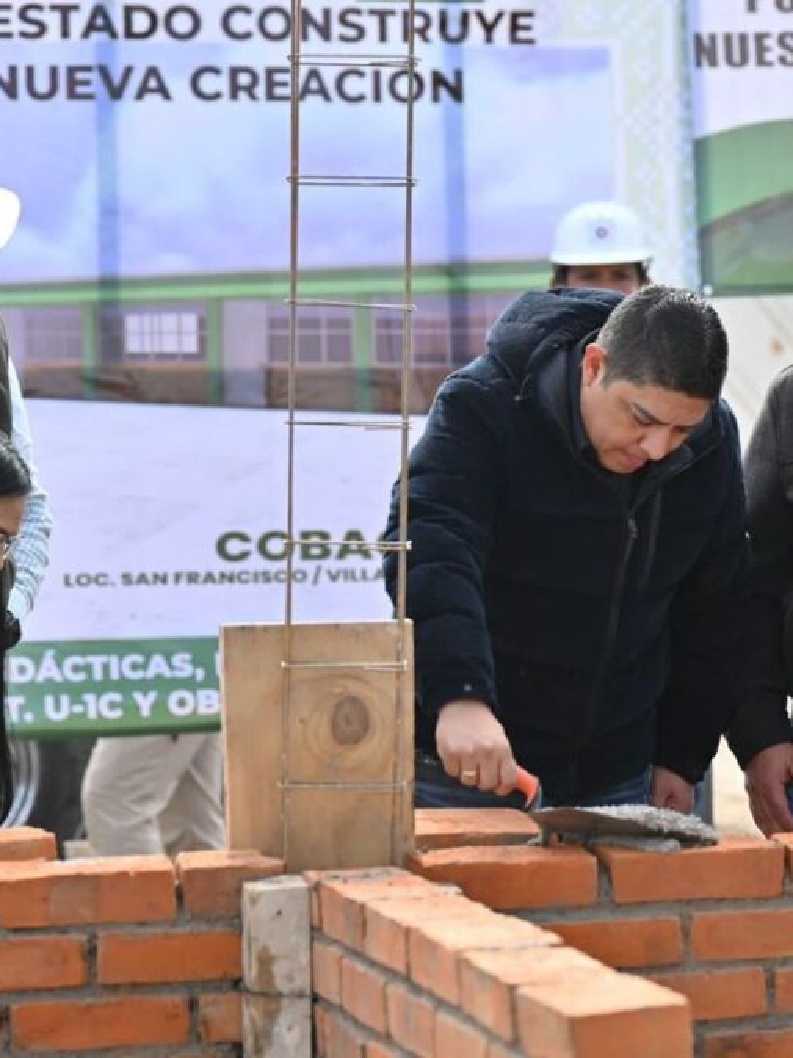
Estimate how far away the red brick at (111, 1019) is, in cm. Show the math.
Edge pixels: (10, 1028), (191, 1019)
Real size ~ 26.2 cm
Size in pixels = sqrt((191 - 10)**2 + (1028 - 1019)**2) = 181 px
Focal length ~ 2580 px
Distance from the camera = focal length * real size / size in pixels = 2580 * 26.2 / 181 = 373.5 cm
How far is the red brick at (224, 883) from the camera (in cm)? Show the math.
Edge pixels: (175, 875), (284, 870)
Real size ~ 15.9 cm
Size in pixels = sqrt((284 - 175)**2 + (875 - 870)**2) = 109 px
Distance from the camera = focal length * real size / size in pixels = 2580 * 15.9 / 109 = 376.3 cm
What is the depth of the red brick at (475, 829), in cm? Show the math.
Edge pixels: (414, 829), (538, 830)
Real size ~ 19.0 cm
Size in pixels = sqrt((538 - 414)**2 + (830 - 829)**2) = 124 px
Distance from the camera = focal length * real size / size in pixels = 2580 * 19.0 / 124 = 395.3 cm
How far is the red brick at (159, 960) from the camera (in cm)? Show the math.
Edge pixels: (96, 958), (240, 955)
Real size ~ 20.9 cm
Size in pixels = sqrt((240 - 96)**2 + (958 - 955)**2) = 144 px
Distance from the camera = focal length * real size / size in pixels = 2580 * 20.9 / 144 = 374.5 cm
